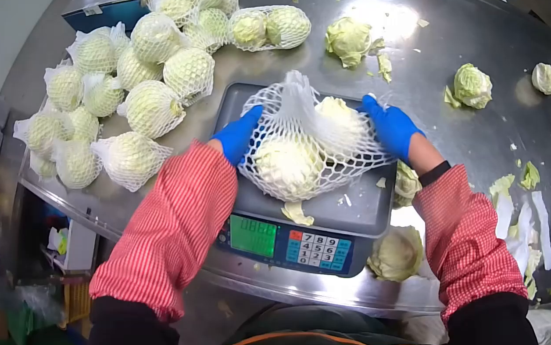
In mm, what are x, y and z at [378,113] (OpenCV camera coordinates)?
(145, -82, 351)

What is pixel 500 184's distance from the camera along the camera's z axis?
1.570 ft

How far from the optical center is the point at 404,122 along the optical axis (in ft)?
1.103

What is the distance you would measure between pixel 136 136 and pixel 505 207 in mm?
867

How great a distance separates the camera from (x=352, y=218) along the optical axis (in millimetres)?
430

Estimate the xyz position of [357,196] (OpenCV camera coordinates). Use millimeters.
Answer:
(137, 41, 437)

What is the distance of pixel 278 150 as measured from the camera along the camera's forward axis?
36.3 centimetres

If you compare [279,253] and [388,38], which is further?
[388,38]

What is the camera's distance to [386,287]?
0.500 metres

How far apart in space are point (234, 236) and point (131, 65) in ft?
1.644

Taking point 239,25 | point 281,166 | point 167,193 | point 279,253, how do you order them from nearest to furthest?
1. point 167,193
2. point 281,166
3. point 279,253
4. point 239,25

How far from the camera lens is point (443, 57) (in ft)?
1.936

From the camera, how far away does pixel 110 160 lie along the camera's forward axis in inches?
20.85

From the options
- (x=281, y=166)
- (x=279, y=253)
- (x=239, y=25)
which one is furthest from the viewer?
(x=239, y=25)

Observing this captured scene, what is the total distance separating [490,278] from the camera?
0.216m

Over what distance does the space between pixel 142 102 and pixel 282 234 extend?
421 millimetres

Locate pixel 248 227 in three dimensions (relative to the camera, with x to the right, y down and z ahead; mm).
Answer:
(-50, 103, 494)

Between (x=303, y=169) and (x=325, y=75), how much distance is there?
1.241 feet

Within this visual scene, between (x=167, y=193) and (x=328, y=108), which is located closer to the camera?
(x=167, y=193)

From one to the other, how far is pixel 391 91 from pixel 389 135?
322 millimetres

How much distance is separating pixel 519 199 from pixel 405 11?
2.083 feet

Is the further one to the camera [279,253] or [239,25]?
[239,25]

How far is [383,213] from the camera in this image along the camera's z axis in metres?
0.414
